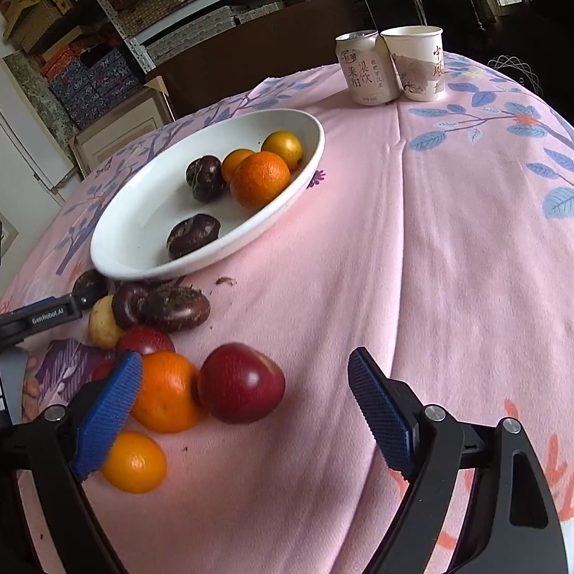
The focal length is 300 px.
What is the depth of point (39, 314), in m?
0.192
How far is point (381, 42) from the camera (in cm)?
23.9
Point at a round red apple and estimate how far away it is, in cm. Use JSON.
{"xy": [240, 385], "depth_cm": 12.2}
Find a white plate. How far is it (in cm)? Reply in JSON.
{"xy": [131, 232], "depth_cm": 31.3}
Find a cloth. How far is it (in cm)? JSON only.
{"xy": [458, 237], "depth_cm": 14.7}
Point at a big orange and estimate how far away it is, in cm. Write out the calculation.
Location: (262, 175)
Endpoints: (237, 201), (280, 157)
Size in pixels = √((280 - 237)² + (201 - 157)²) = 62 px
True size ≈ 4.6 cm
Depth = focal length × true size / size in pixels = 300 × 4.6 / 62 = 22.3 cm
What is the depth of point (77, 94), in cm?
120.3
